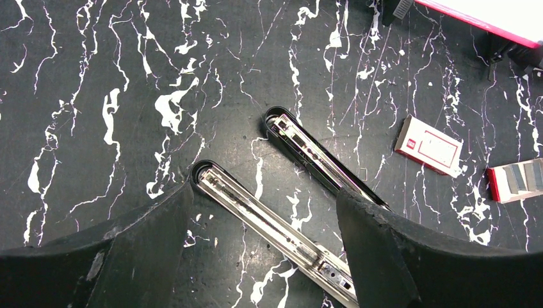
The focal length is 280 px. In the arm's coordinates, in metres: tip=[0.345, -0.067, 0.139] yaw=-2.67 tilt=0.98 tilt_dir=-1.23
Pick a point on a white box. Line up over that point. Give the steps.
White box: at (424, 144)
Where the gripper would land: (243, 186)
Gap right in the image ≈ 0.195 m
Gap up in the image ≈ 0.043 m
Image right, in the arm's axes = (cos(yaw), sin(yaw)) = (cos(-2.67), sin(-2.67)) = (-0.891, -0.454)
Image up, in the arm's axes = (-sin(yaw), cos(yaw)) = (0.454, -0.891)
Move = gap right × image right + gap up × image up = 0.195 × (-0.891, -0.454) + 0.043 × (0.454, -0.891) = (-0.154, -0.127) m
Goal = tip + move = (0.345, -0.067) + (-0.154, -0.127) = (0.191, -0.194) m
Distance to move = √((-0.154)² + (-0.127)²) = 0.200 m
Lined up to begin with (within 0.02 m)? 0.200 ≥ 0.02, so no
